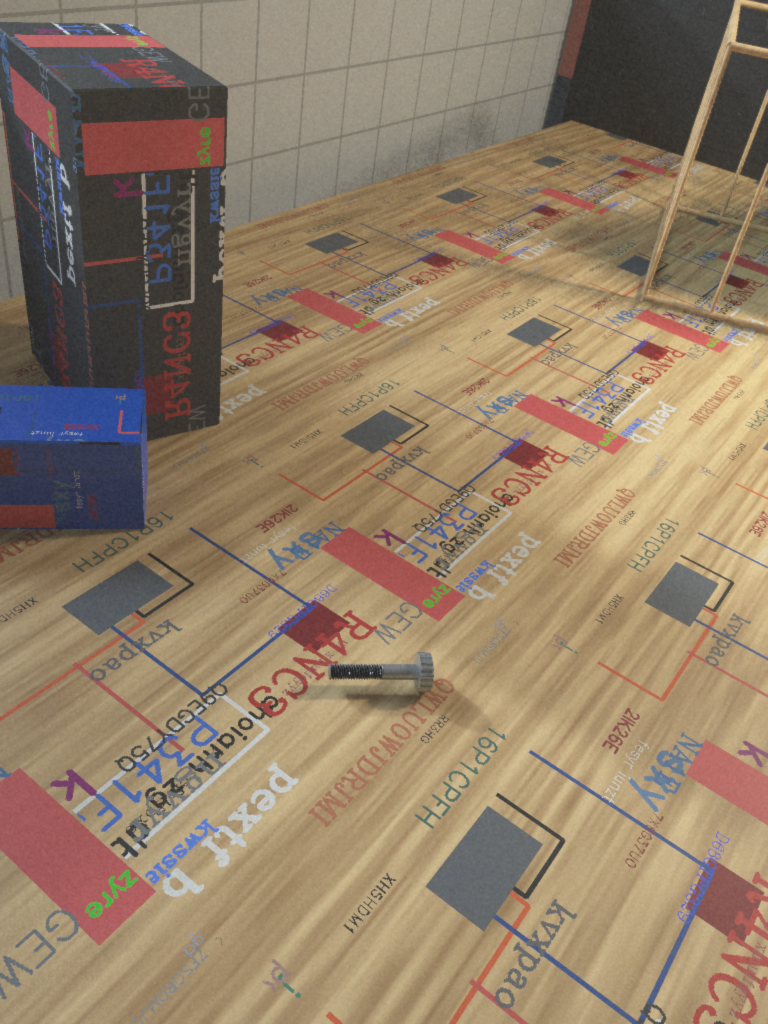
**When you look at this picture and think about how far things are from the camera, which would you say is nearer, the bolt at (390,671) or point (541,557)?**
The bolt at (390,671)

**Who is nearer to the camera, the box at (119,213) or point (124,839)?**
Point (124,839)

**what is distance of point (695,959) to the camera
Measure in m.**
0.264 meters

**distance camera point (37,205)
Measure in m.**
0.390 meters

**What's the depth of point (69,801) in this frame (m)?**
0.276 meters

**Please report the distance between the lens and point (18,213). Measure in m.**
0.420 meters

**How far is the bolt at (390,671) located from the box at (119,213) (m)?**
0.209 meters

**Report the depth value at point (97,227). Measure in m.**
0.351 meters

